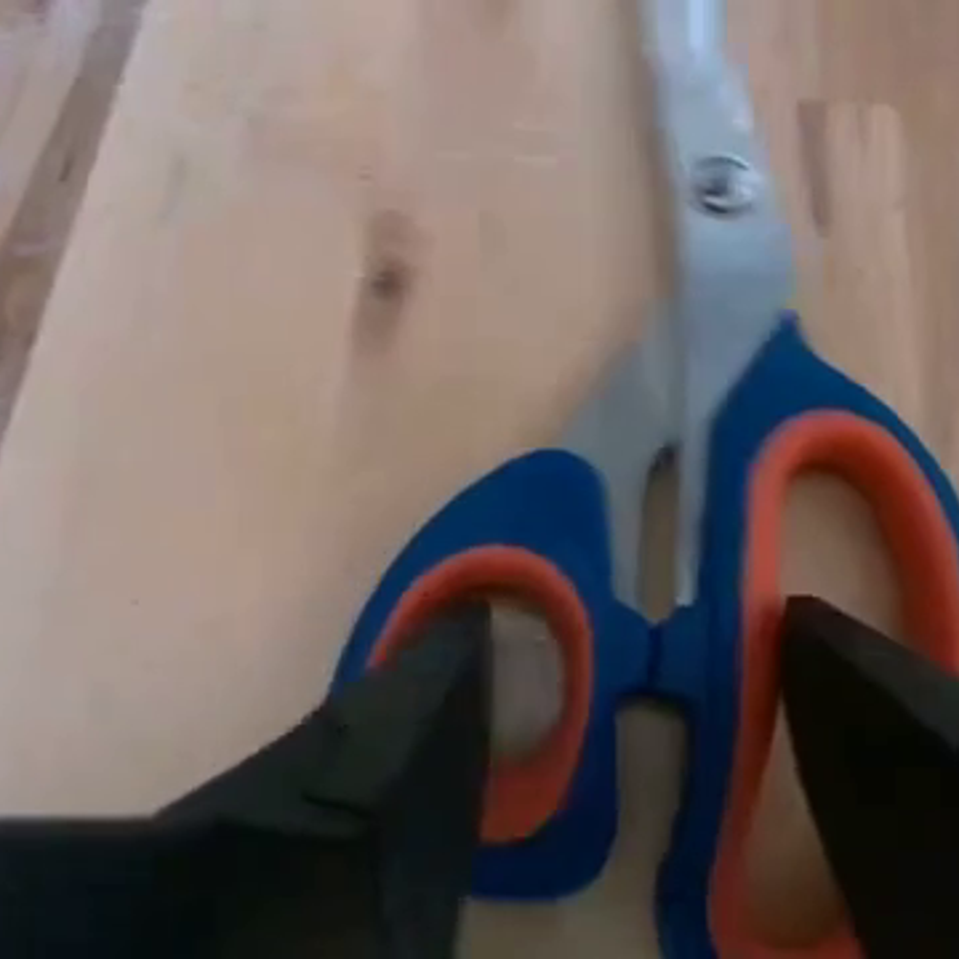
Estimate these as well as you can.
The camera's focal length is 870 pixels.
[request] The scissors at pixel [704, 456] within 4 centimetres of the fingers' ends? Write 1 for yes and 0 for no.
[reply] 1
